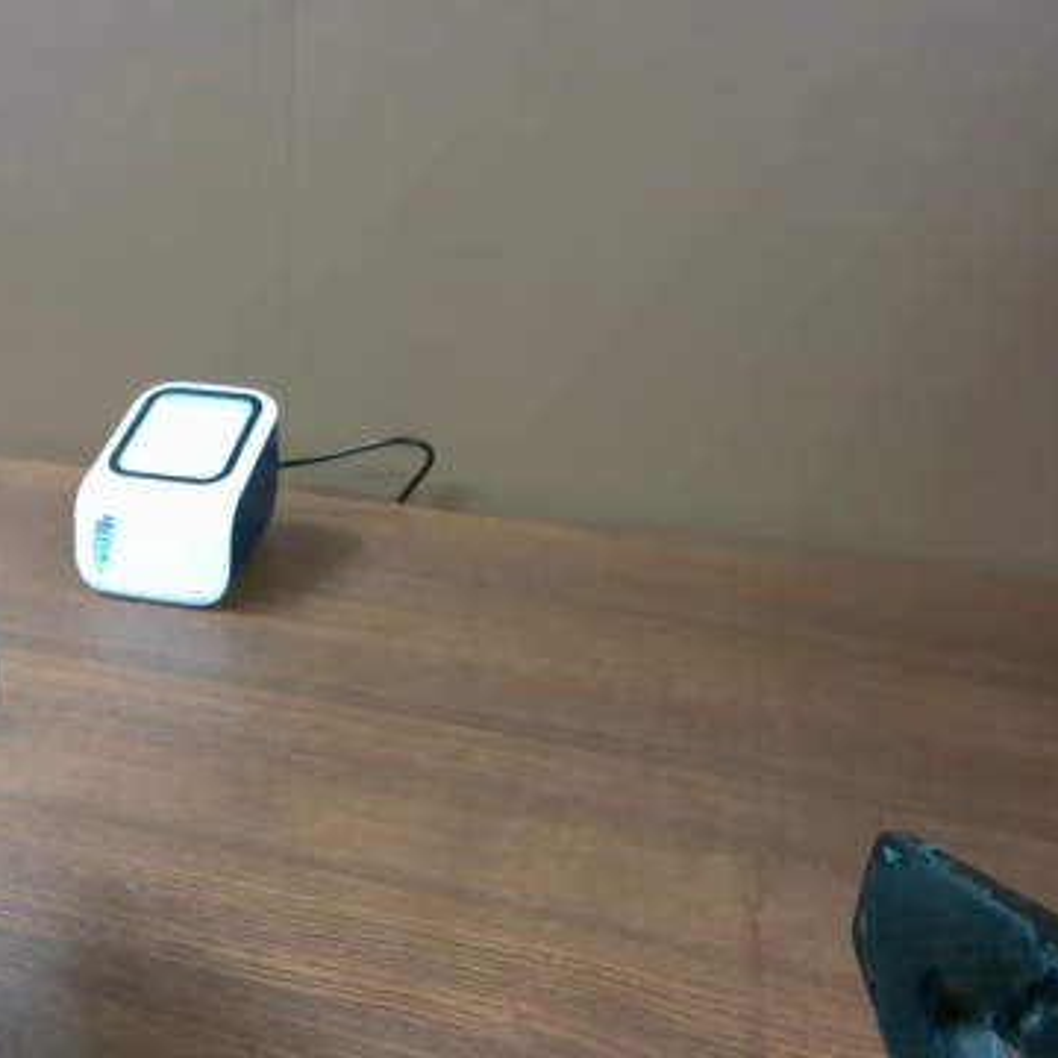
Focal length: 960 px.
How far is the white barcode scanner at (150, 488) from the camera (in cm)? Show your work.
True size ~ 10.5 cm
Edge pixels: (84, 480), (274, 504)
Size in pixels = sqrt((274 - 84)**2 + (504 - 480)**2) = 192 px
Distance = focal length * true size / size in pixels = 960 * 10.5 / 192 = 52.5 cm
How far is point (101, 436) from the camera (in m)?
0.701
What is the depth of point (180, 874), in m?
0.345
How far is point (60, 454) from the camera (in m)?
0.715
